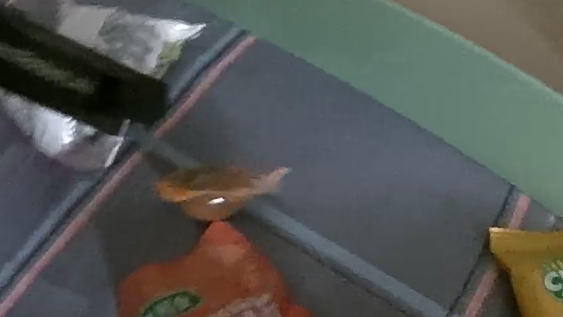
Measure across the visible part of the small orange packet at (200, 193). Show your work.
Physical size ≈ 4.2 cm
Edge pixels: (157, 192), (262, 195)
Size in pixels = √((262 - 157)² + (195 - 192)²) = 105 px
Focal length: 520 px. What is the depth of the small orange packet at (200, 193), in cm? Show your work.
Depth = focal length · physical size / size in pixels = 520 · 4.2 / 105 = 20.8 cm
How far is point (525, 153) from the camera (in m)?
0.184
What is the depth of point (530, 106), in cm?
16.5
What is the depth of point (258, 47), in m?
0.256
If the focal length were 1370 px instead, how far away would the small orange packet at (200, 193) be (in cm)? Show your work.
Depth = focal length · physical size / size in pixels = 1370 · 4.2 / 105 = 54.8 cm
